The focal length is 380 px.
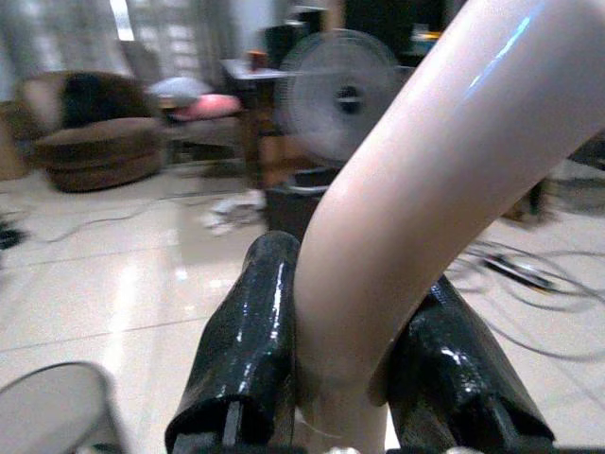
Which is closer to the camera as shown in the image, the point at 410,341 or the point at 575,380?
the point at 410,341

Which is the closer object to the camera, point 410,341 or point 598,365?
point 410,341

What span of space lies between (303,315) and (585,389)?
1.115m

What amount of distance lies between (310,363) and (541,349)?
1146mm

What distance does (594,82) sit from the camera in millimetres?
75

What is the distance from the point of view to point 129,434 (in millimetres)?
847

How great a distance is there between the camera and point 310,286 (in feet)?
0.209

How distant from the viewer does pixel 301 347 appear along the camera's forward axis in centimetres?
6.6

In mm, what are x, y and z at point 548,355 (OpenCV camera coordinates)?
(629, 337, 961)

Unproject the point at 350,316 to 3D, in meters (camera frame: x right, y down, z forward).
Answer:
(0.008, 0.015, 0.060)

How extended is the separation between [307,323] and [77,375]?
84.3 cm

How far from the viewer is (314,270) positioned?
6.3 cm

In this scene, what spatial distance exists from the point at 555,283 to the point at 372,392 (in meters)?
1.395

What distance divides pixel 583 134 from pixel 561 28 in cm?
2.7

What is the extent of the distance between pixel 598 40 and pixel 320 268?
0.066 metres

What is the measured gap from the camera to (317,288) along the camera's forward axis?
2.47 inches

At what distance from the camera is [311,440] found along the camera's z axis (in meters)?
0.078

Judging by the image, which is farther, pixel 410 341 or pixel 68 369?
pixel 68 369

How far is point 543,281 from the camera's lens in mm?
1210

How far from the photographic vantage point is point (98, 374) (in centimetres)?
74.5

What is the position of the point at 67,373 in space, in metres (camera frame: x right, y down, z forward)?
(-0.448, 0.290, 0.732)
